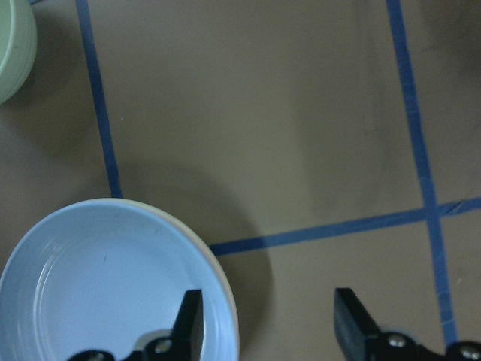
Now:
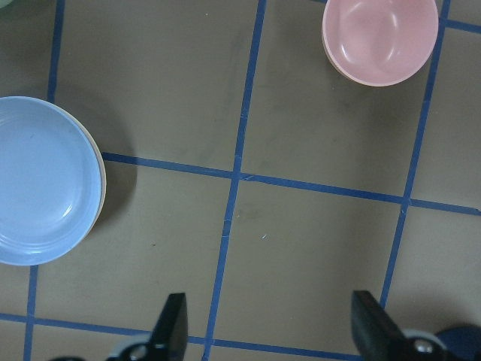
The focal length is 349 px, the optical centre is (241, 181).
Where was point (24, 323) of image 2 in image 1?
out of view
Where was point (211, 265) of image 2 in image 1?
out of view
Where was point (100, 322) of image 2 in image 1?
out of view
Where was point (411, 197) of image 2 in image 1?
out of view
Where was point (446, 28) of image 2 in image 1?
out of view
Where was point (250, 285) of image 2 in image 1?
out of view
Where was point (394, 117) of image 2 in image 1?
out of view
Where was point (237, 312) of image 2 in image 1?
out of view
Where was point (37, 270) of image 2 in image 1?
out of view
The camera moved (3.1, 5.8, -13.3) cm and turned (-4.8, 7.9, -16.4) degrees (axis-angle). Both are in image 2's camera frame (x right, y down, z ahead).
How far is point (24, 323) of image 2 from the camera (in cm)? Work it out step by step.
In image 1: out of view, so can't triangulate
Depth by eye ~ 47.4 cm
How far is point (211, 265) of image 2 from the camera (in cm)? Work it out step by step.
In image 1: out of view, so can't triangulate
Depth by eye ~ 47.9 cm
